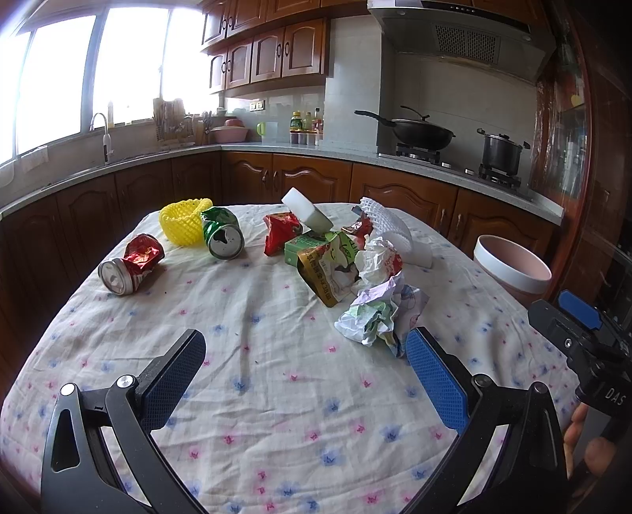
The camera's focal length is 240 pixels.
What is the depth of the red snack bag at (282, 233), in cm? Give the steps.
Physical size ≈ 4.9 cm
Opposite edges: (268, 234), (301, 233)
Size in the image = √((301 - 268)² + (234 - 233)²) = 33 px
Depth = focal length × physical size / size in the image = 240 × 4.9 / 33 = 35.6 cm
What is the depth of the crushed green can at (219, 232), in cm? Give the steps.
Physical size ≈ 5.2 cm
Opposite edges: (203, 238), (239, 227)
Size in the image = √((239 - 203)² + (238 - 227)²) = 38 px
Depth = focal length × physical size / size in the image = 240 × 5.2 / 38 = 32.8 cm
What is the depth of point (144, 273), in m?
0.258
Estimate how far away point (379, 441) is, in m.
0.129
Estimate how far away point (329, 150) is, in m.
1.033
